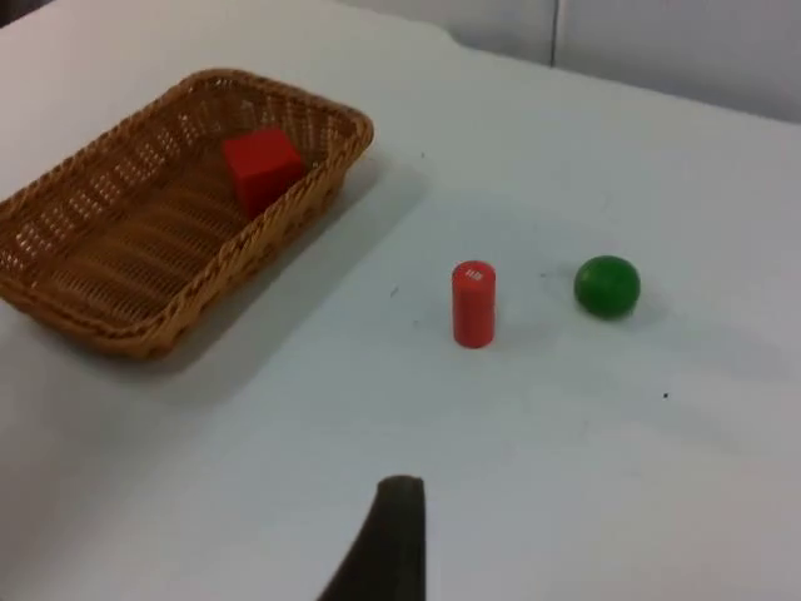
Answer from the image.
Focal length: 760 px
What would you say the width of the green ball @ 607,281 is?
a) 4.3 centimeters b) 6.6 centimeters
a) 4.3 centimeters
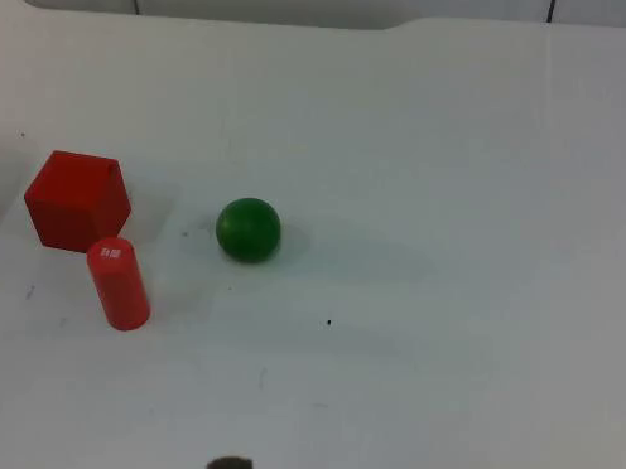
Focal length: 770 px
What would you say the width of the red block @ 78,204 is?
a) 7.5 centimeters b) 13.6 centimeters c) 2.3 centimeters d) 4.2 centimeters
a) 7.5 centimeters
